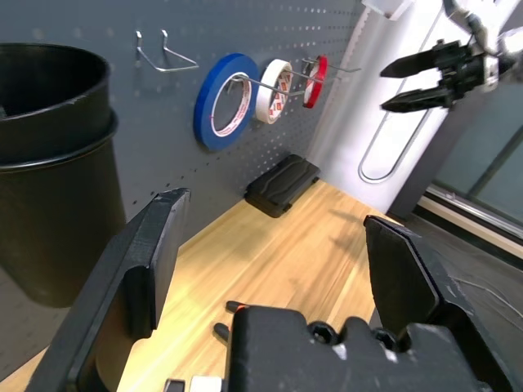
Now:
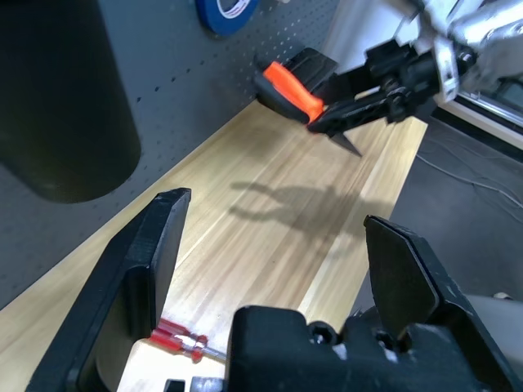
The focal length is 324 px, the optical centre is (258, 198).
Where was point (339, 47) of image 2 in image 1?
[321, 155]
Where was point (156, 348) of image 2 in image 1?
out of view
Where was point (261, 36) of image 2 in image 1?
[250, 147]
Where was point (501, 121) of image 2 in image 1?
[477, 220]
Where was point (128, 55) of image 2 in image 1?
[129, 167]
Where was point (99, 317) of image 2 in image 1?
on the gripper
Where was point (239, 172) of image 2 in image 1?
[223, 269]
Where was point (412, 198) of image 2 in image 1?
hidden
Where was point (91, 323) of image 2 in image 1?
on the gripper
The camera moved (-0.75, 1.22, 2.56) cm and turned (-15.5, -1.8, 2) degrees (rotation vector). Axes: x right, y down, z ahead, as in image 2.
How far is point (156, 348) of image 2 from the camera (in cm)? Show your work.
In image 1: out of view, so can't triangulate
Estimated depth ≈ 31.5 cm
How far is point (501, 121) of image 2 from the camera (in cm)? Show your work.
In image 1: (477, 220)
Lens distortion: small
With the camera's turn undone = (477, 220) rotated by (15.5, 1.8, -2) degrees = (496, 123)
Shift in x = 496 - 501 = -5 px, too small to triangulate
Estimated depth ≈ 179.8 cm
